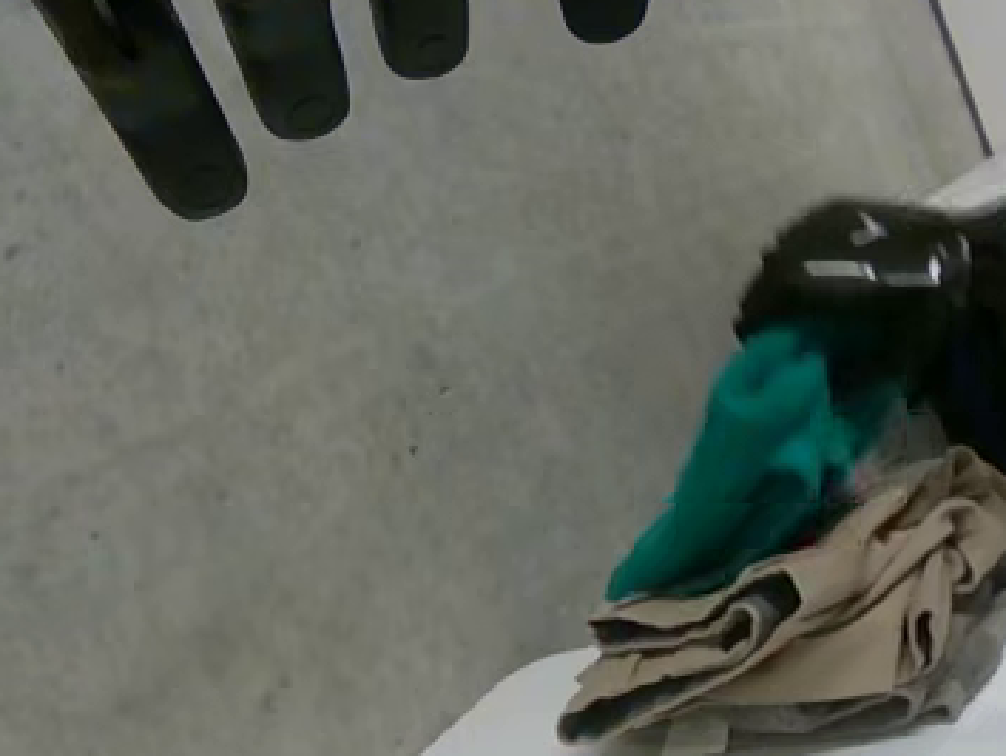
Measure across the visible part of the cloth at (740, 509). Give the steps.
Actual size ≈ 14.8 cm
Edge pixels: (693, 592), (828, 358)
Size in the image = √((828 - 693)² + (592 - 358)²) = 270 px
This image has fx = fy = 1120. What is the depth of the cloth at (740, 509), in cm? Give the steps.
Depth = focal length · actual size / size in the image = 1120 · 14.8 / 270 = 61.4 cm
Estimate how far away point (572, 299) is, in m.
1.175
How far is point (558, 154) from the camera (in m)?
1.220
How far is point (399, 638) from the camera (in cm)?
88.2
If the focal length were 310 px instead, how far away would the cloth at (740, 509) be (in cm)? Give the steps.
Depth = focal length · actual size / size in the image = 310 · 14.8 / 270 = 17.0 cm
